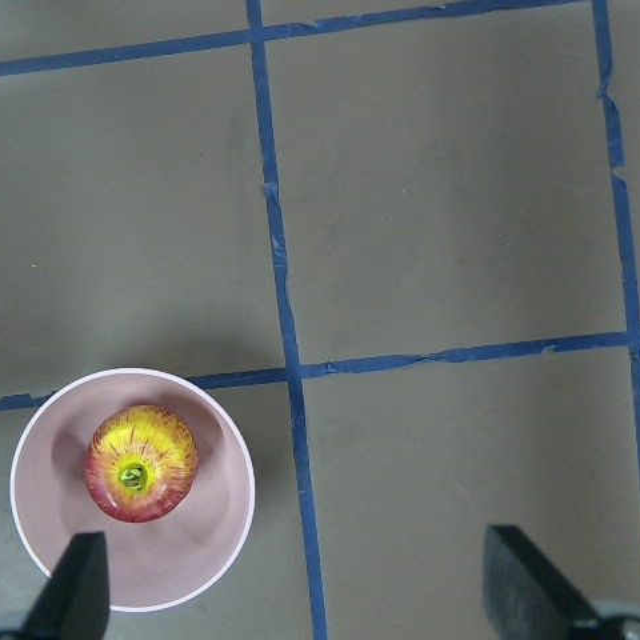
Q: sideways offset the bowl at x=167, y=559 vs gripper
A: Left by 6.6 cm
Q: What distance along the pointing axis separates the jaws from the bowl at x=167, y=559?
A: About 24.8 cm
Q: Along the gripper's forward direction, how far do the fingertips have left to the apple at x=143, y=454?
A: About 21.3 cm
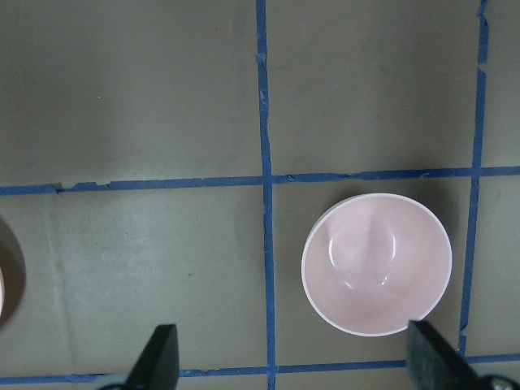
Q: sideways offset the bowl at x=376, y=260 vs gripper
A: Right by 12.1 cm
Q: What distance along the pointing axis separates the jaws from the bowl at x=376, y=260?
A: About 27.6 cm
